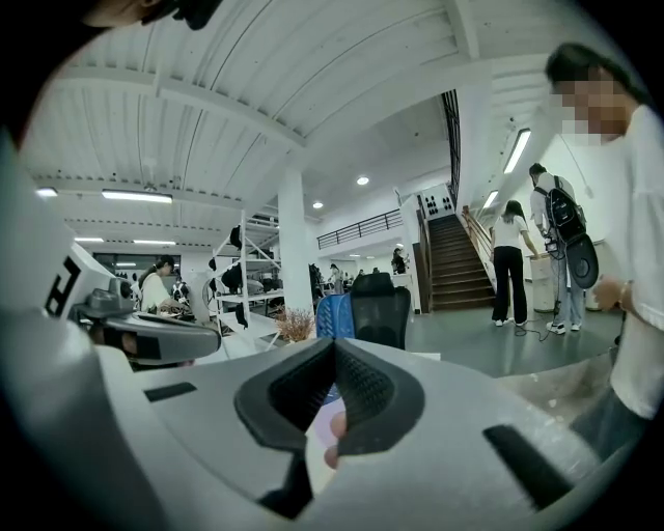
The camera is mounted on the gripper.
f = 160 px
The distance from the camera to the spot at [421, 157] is 519 cm.
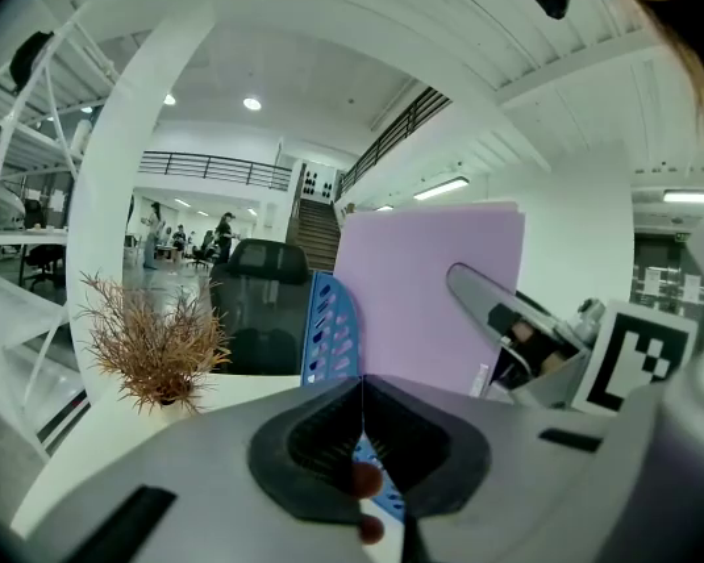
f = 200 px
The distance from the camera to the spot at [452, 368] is 16 cm.
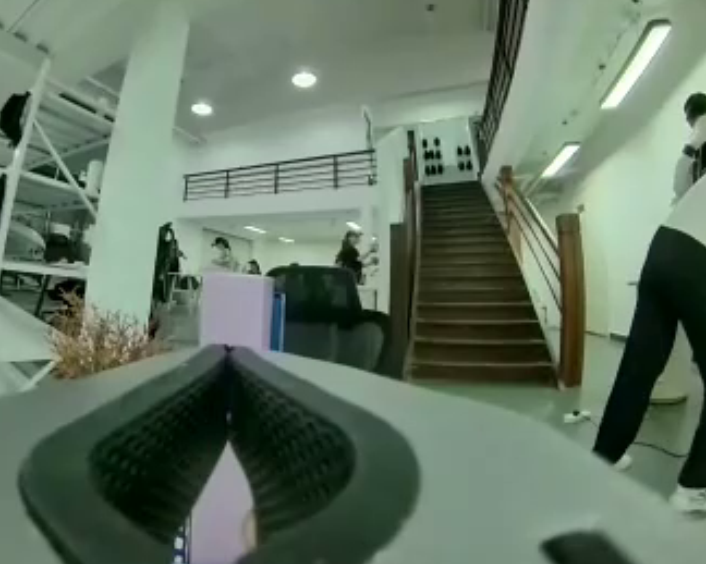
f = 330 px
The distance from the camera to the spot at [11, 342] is 106 cm.
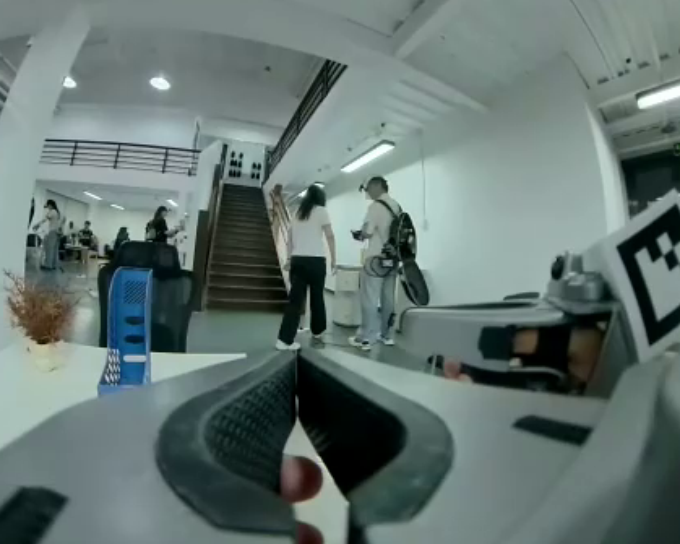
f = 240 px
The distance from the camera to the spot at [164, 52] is 333 cm.
